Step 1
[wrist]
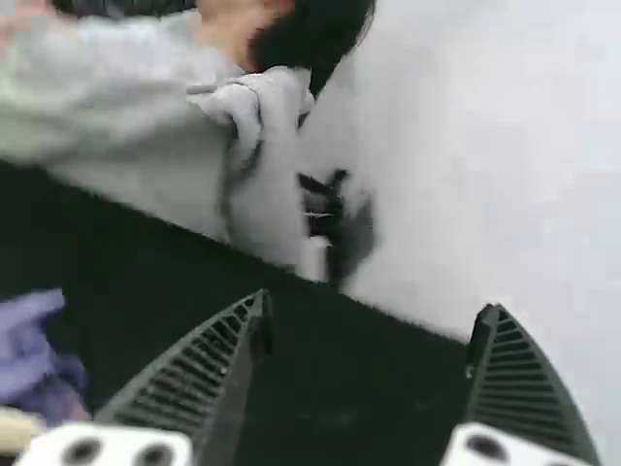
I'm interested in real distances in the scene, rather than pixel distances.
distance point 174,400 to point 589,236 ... 69.0cm
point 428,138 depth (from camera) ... 100.6cm
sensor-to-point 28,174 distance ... 52.4cm
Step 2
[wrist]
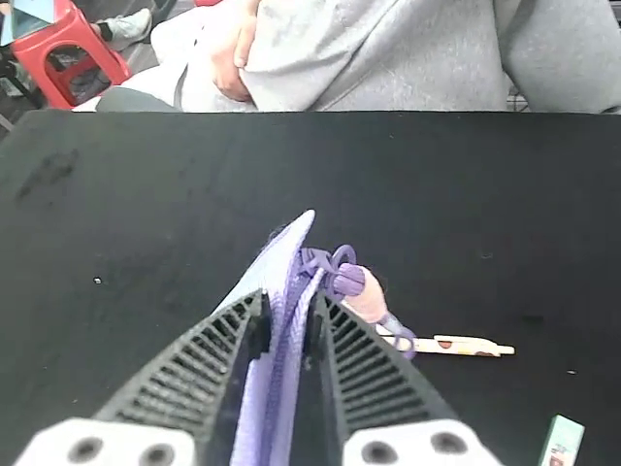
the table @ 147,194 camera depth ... 54.3cm
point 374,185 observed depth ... 46.2cm
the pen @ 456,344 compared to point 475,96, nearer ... The pen @ 456,344
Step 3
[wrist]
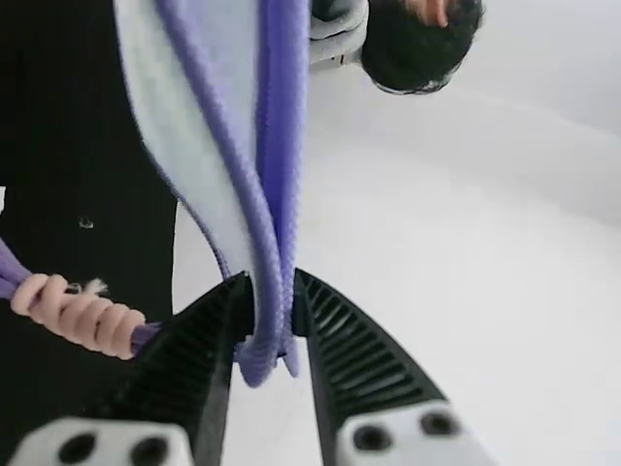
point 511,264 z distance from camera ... 98.1cm
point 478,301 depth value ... 92.4cm
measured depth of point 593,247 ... 101.4cm
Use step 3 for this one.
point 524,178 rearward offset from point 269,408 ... 47.9cm
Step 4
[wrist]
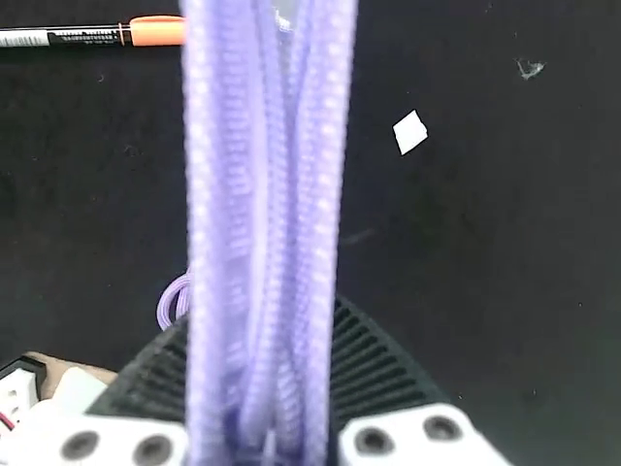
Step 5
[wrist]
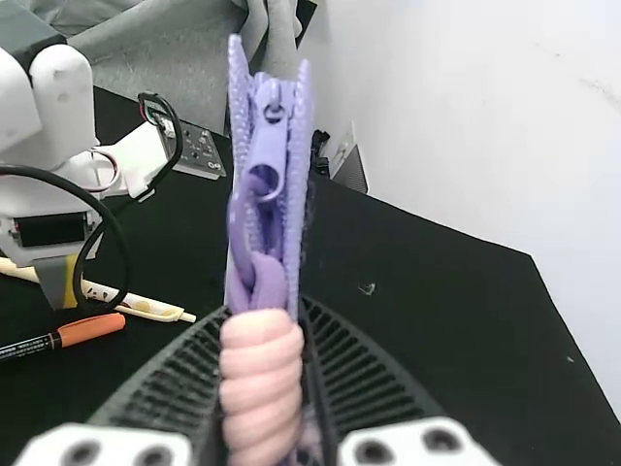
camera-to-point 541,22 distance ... 77.0cm
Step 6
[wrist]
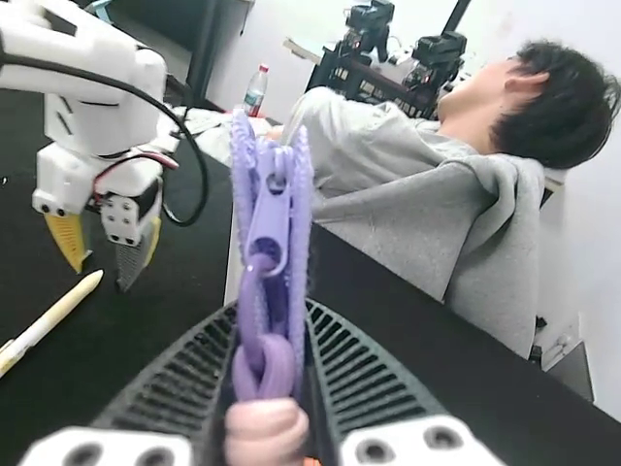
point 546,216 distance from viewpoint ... 184.8cm
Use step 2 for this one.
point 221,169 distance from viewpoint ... 53.2cm
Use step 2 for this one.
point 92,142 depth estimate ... 62.2cm
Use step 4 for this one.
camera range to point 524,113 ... 33.3cm
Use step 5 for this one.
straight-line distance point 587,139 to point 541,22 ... 26.7cm
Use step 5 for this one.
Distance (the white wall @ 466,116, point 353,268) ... 59.6cm
